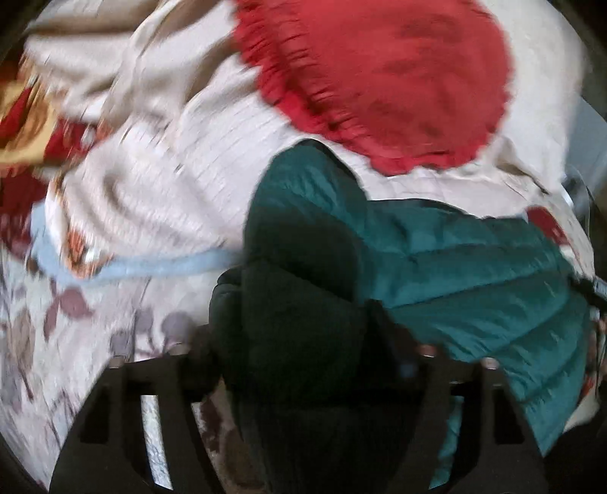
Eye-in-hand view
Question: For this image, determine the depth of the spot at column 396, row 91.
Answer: 19.0 cm

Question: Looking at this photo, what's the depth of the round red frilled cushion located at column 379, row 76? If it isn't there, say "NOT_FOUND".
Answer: 17.8 cm

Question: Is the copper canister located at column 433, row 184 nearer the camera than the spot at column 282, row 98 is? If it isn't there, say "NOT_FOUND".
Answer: NOT_FOUND

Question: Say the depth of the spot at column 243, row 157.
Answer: 22.9 cm

